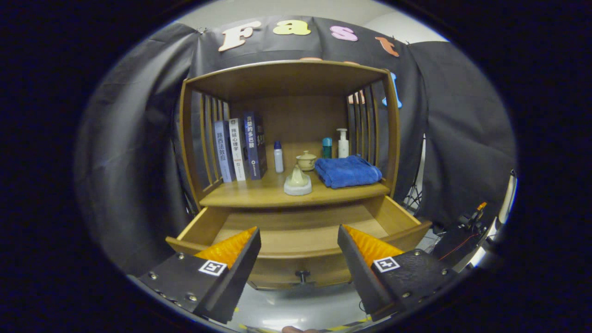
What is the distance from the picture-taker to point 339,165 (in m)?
0.462

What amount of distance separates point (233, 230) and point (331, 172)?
1.135ft

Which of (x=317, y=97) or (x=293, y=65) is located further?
(x=317, y=97)

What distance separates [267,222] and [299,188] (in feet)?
0.574

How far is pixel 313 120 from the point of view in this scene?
632mm

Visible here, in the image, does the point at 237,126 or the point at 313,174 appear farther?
the point at 313,174

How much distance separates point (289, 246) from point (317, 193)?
0.173m

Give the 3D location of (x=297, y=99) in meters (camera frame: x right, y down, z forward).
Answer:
(-0.011, -0.371, 0.597)

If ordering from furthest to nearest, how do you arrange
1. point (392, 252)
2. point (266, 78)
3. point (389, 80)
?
1. point (266, 78)
2. point (389, 80)
3. point (392, 252)

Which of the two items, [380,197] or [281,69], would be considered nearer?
[281,69]

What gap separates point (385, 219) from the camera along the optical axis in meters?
0.351

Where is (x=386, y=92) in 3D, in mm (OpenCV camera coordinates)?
(233, -245, 301)

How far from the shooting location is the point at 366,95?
1.373ft

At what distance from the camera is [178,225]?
21.85 inches

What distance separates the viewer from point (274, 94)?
53.1cm

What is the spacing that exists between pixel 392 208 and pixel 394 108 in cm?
29.1

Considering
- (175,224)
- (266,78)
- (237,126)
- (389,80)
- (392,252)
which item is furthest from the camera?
(175,224)

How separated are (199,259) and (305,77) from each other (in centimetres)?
51.0

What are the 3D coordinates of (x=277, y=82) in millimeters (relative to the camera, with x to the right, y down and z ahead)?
(-71, -331, 398)

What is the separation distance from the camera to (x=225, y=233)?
1.222 feet

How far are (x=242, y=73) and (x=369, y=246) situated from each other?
1.520ft

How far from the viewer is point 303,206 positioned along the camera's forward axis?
521 mm

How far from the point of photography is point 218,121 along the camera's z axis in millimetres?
442
